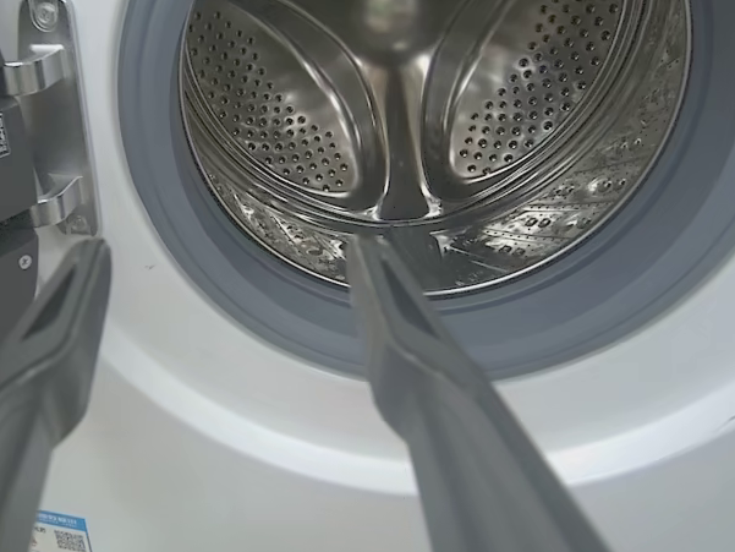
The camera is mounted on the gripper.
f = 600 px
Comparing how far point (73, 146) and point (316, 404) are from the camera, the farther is point (316, 404).
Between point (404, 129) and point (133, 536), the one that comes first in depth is point (133, 536).
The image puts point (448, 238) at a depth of 76.9 cm.
